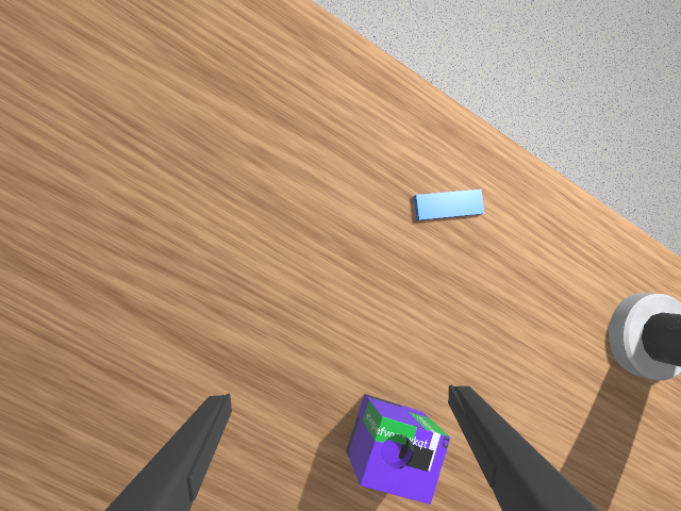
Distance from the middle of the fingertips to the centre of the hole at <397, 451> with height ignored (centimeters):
11.4 cm
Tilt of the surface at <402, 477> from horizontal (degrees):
0°
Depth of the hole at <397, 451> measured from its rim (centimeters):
1.1 cm
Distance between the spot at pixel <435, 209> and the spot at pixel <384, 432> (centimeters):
20.5 cm
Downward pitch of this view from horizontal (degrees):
79°
